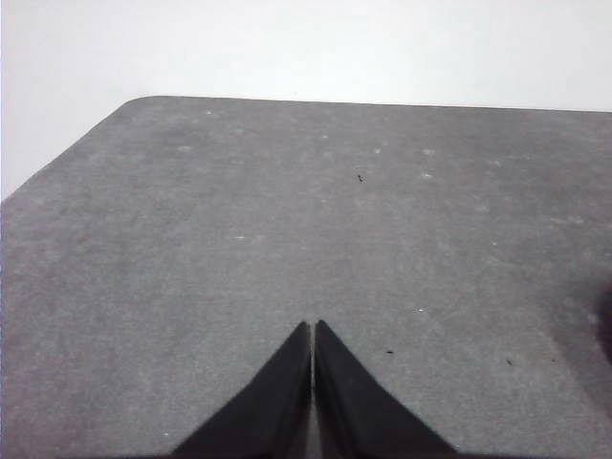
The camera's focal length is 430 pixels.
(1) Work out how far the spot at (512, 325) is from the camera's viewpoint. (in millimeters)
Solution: 295mm
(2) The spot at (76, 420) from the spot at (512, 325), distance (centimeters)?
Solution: 26.9cm
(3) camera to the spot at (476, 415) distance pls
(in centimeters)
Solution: 23.7cm
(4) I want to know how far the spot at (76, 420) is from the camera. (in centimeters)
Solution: 22.6cm
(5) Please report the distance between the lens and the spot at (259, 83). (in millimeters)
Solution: 689mm
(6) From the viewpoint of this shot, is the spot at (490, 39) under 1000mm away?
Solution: yes
